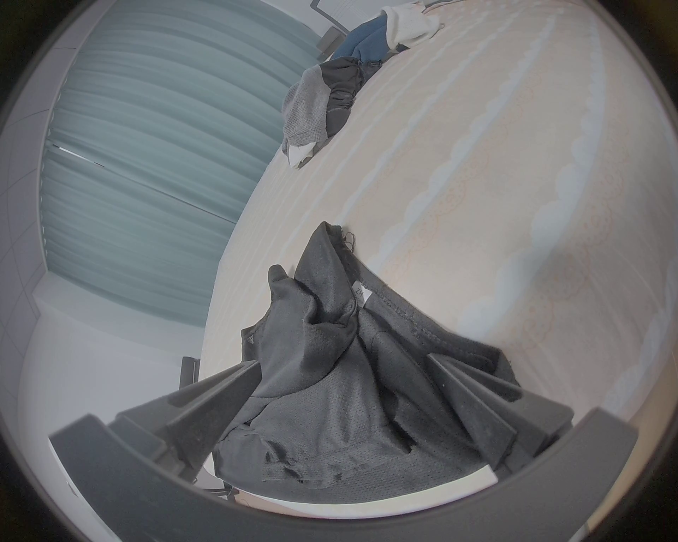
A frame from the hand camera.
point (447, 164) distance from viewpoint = 108 millimetres.
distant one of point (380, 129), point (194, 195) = Point (194, 195).
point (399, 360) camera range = 88 millimetres.
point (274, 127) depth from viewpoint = 1187 millimetres.
